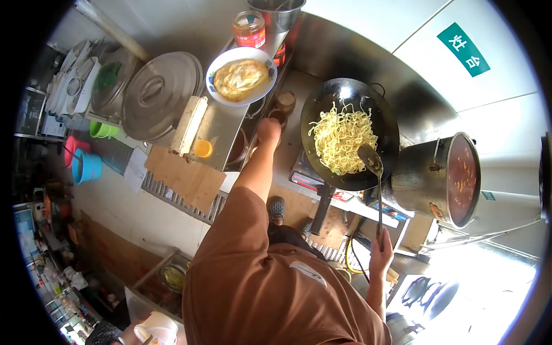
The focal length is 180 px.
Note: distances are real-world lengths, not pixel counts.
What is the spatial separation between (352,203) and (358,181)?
272 millimetres

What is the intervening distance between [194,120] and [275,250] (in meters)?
0.424

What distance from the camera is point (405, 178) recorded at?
23.69 inches

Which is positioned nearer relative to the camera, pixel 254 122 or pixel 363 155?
pixel 363 155

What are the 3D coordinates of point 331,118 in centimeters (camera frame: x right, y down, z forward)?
(17.7, -21.0, 59.8)

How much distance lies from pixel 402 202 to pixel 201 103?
2.737 ft

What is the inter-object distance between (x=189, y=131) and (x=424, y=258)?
1.572 metres

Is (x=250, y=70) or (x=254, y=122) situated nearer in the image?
(x=250, y=70)

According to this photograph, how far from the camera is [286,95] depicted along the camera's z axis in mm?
675

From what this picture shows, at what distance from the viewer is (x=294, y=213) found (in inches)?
50.62

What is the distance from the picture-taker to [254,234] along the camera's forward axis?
26.9cm

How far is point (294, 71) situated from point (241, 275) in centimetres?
82.0

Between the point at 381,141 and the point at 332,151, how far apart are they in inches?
8.25

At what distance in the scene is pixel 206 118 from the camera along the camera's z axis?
0.381 m

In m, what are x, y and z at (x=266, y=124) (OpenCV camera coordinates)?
(-0.045, -0.163, 0.530)

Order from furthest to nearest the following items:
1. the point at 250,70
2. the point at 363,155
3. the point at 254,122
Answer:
1. the point at 254,122
2. the point at 363,155
3. the point at 250,70

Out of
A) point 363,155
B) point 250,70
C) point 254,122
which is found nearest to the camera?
point 250,70

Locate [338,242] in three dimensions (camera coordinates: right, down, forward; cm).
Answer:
(46.1, 52.7, 131.1)

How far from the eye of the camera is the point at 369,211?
0.844m

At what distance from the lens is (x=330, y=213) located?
134.7 centimetres

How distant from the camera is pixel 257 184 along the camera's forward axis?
408mm

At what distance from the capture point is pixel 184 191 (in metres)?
1.259
